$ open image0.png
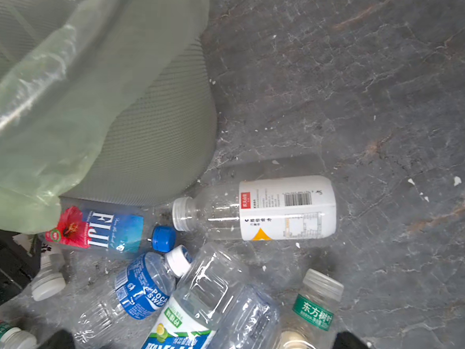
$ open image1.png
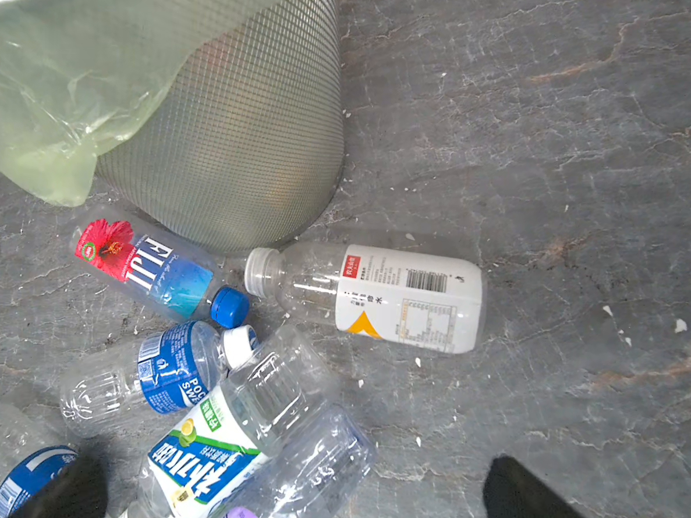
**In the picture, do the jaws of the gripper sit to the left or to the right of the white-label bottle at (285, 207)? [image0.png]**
left

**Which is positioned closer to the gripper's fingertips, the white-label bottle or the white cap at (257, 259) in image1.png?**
white-label bottle

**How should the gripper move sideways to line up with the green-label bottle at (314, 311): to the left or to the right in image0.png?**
right

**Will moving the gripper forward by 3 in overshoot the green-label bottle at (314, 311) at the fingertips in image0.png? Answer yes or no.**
No.

